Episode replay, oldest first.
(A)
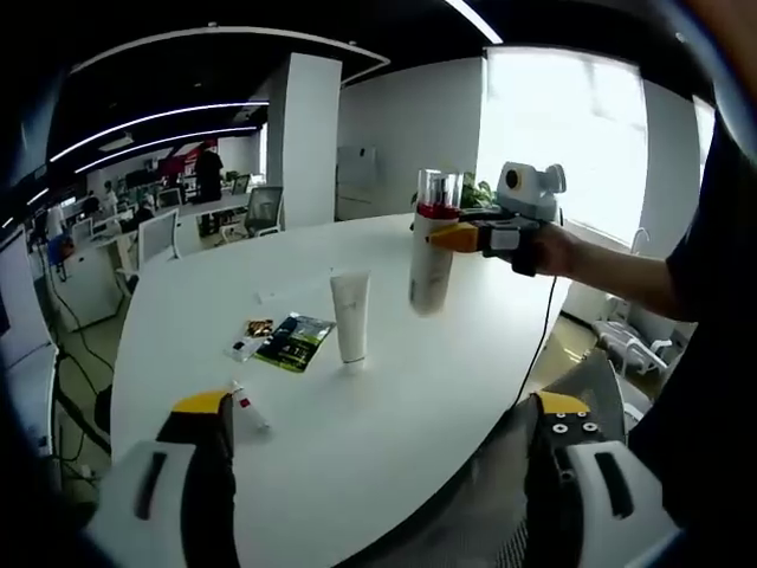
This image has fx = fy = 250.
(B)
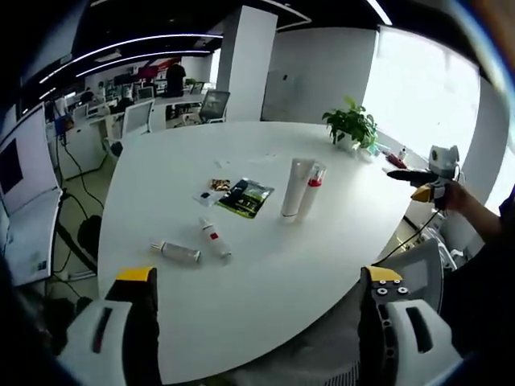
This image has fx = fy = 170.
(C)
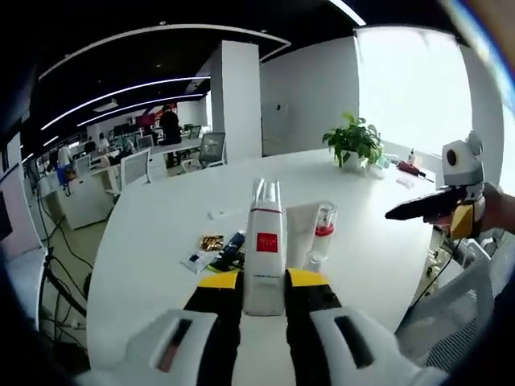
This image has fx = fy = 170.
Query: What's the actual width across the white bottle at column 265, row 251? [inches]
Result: 1.0 inches
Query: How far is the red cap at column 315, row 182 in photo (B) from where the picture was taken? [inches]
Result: 15.3 inches
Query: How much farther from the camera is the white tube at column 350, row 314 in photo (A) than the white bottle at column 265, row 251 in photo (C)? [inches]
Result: 9.7 inches
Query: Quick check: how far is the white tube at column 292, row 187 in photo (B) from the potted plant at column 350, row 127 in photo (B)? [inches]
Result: 33.5 inches
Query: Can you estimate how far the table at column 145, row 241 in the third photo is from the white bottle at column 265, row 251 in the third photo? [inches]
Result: 19.3 inches
